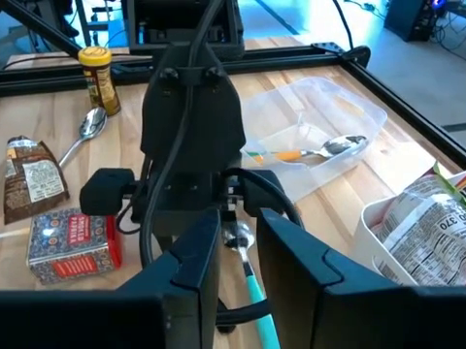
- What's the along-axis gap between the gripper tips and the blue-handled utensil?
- 210 millimeters
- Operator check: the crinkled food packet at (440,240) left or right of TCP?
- right
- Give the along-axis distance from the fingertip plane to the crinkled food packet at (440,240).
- 116 millimeters
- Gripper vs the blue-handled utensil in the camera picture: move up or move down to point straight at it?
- down
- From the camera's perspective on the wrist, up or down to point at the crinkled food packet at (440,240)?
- down
